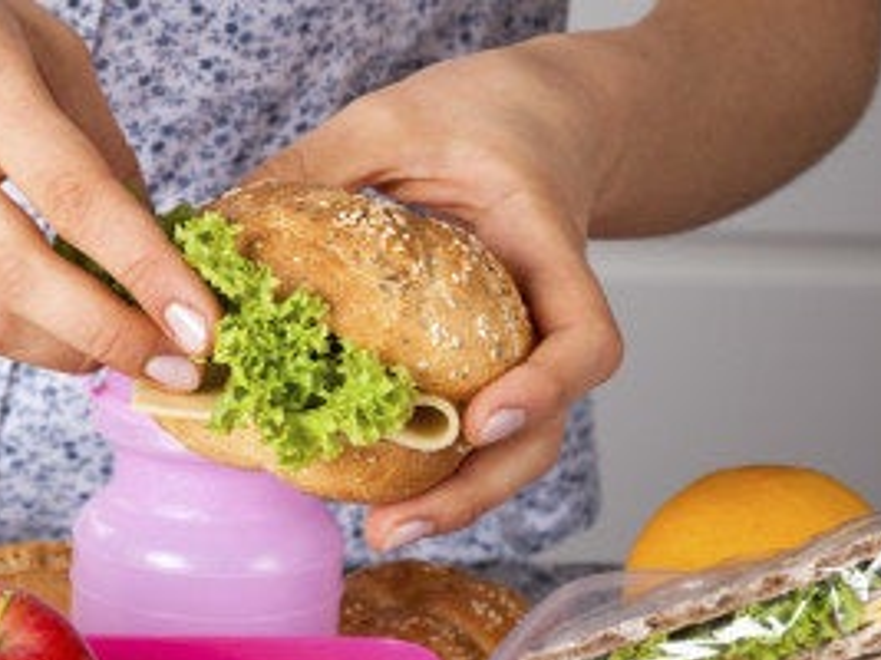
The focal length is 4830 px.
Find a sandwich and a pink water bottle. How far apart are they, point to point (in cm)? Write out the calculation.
Sandwich: pixel (846, 641), depth ≈ 126.5 cm
Pink water bottle: pixel (196, 542), depth ≈ 133.8 cm
Difference across the image ≈ 17.2 cm
Depth difference = 133.8 - 126.5 = 7.3 cm
Straight-line distance = √(difference across the image² + depth difference²) = √(17.2² + 7.3²) = 18.7 cm
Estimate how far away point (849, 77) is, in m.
1.57
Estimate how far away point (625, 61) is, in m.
1.46
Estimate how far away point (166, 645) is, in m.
1.29
